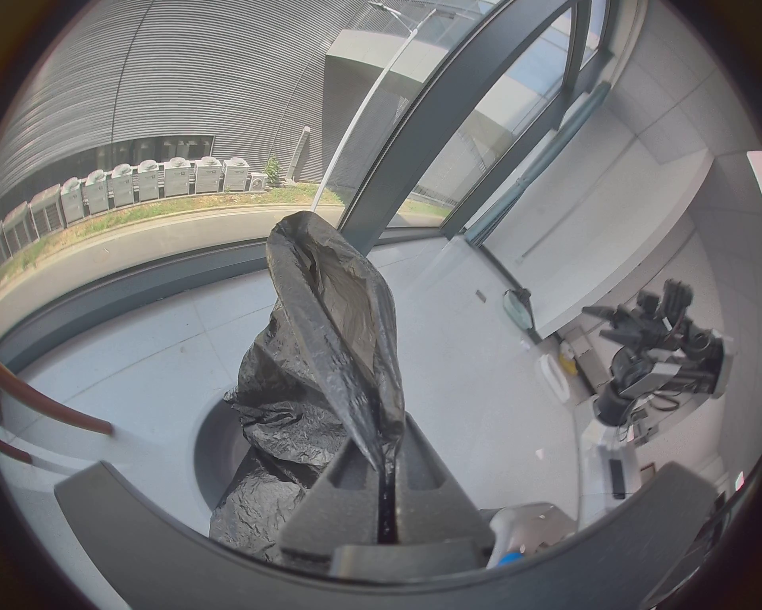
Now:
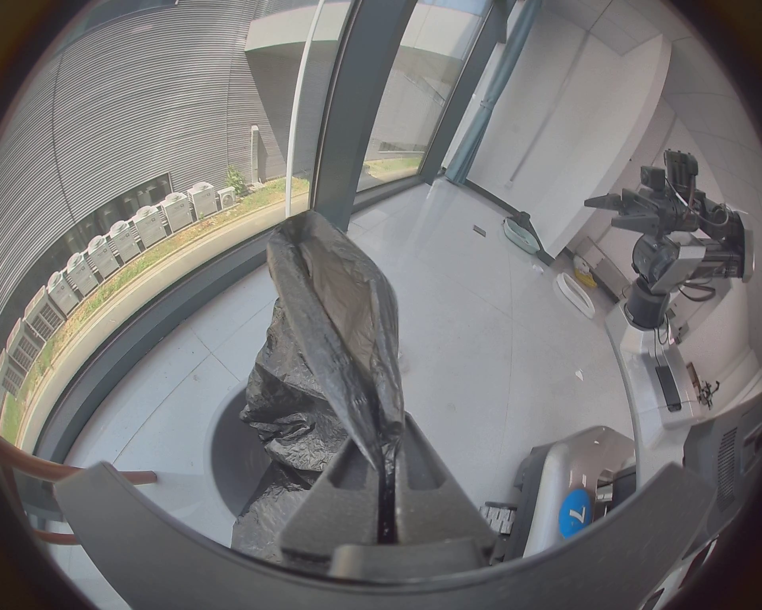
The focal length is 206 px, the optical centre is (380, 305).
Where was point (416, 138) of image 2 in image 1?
[449, 193]
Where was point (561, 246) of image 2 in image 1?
[552, 330]
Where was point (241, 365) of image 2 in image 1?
[229, 355]
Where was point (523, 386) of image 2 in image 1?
[483, 451]
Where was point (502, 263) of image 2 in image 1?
[494, 331]
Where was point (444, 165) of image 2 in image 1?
[467, 225]
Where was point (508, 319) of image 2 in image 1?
[485, 386]
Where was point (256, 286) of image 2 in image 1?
[265, 284]
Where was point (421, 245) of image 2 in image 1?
[425, 294]
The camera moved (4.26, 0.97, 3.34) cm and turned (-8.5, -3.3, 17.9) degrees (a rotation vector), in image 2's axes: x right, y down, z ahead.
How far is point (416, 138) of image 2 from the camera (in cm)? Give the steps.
In image 1: (449, 193)
Lens distortion: too large to triangulate
Depth ≈ 131.3 cm
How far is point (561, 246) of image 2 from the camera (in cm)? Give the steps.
In image 1: (552, 330)
Lens distortion: too large to triangulate
Depth ≈ 146.9 cm
